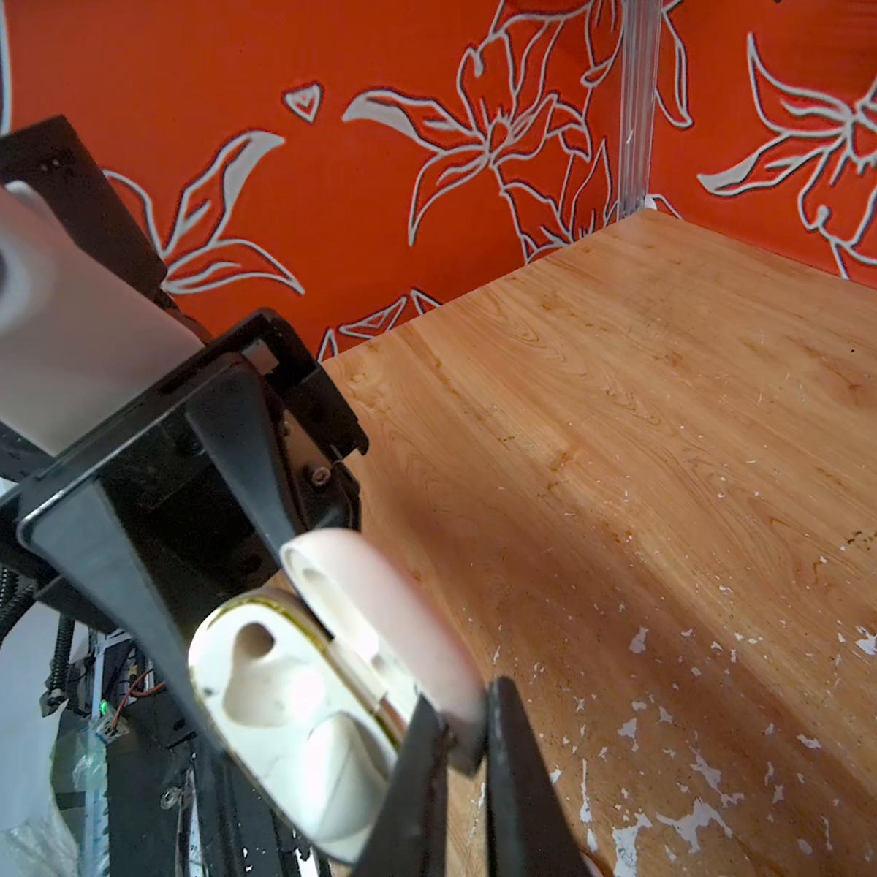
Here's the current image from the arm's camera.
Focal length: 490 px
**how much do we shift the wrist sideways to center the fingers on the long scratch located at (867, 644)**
To be in line with the long scratch located at (867, 644), the fingertips should slide 0.260 m right.

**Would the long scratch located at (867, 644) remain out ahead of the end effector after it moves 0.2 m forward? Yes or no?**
no

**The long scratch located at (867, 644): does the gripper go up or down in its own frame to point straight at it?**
For pointing at the long scratch located at (867, 644), the required vertical shift in the end effector's frame is down.

